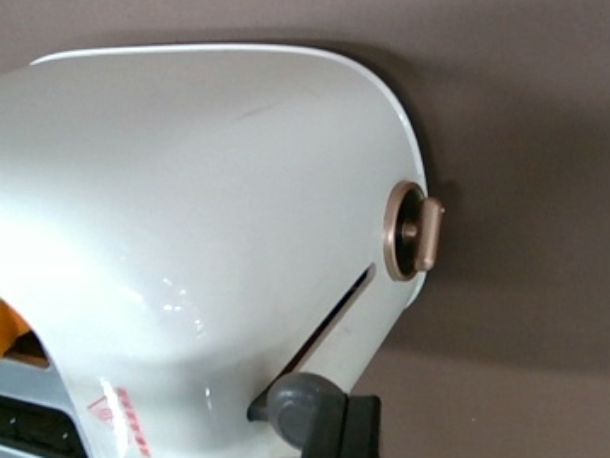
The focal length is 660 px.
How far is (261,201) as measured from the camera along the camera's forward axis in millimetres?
192

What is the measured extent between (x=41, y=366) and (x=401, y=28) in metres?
0.176

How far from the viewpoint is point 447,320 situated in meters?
0.318

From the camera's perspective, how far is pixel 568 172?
254 mm

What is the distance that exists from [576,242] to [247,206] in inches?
6.01

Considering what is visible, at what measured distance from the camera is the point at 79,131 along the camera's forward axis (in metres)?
0.207

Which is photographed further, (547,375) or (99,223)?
(547,375)

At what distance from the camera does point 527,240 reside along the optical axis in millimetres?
277

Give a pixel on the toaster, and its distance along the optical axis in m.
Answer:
(169, 205), 0.176 m

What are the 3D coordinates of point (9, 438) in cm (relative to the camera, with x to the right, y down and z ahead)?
(-10.5, 7.6, 25.6)

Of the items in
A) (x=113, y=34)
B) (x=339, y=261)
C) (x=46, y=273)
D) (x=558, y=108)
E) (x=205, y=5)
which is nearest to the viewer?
(x=46, y=273)

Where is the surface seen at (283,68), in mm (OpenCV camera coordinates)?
(-7, -61, 250)

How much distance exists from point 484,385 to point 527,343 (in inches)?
1.50

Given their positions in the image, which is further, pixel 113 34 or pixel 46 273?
pixel 113 34

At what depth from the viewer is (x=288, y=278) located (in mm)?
192

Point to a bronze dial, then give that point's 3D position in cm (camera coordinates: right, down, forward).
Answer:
(411,232), at (4.3, 0.1, 25.9)

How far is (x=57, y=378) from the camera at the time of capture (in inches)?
7.89

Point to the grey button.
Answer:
(292,402)

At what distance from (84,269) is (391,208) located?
0.118 metres

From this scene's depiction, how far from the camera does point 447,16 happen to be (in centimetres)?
24.9
